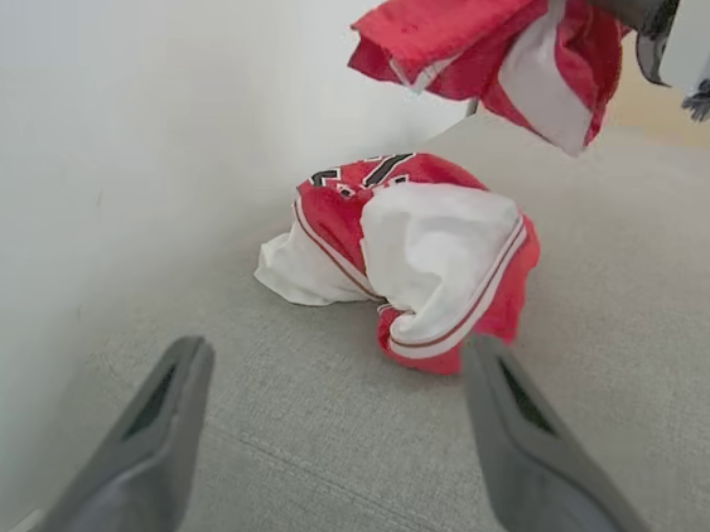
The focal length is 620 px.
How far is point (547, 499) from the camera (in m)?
0.073
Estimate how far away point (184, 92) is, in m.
0.592
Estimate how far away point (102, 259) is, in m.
0.564
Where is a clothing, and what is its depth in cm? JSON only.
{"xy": [406, 241], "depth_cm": 35.3}
